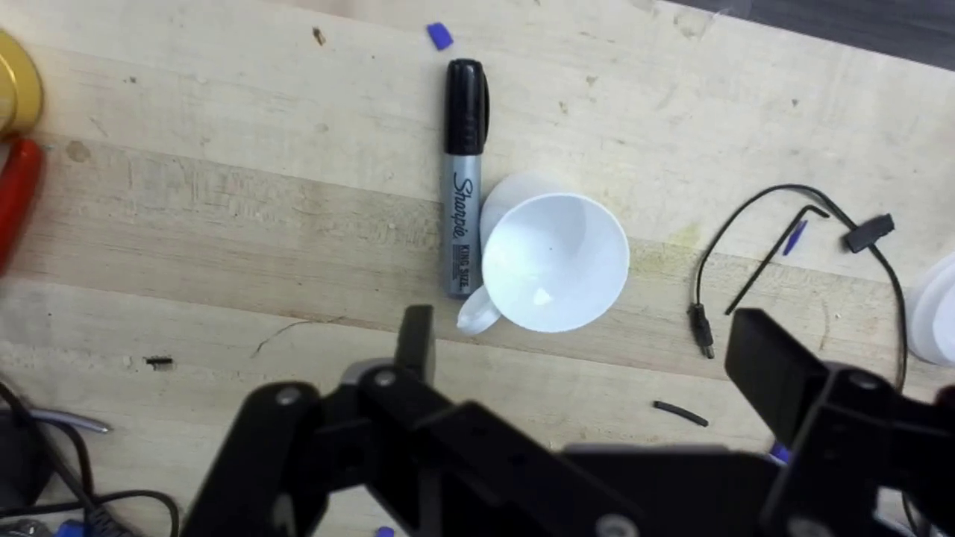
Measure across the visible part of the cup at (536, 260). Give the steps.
Real size ≈ 7.4 cm
Edges: (482, 249), (625, 280)
Apparent size = sqrt((625 - 482)^2 + (280 - 249)^2) = 146 px
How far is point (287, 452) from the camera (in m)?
0.092
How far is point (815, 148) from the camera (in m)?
0.340
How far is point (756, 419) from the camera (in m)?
0.412
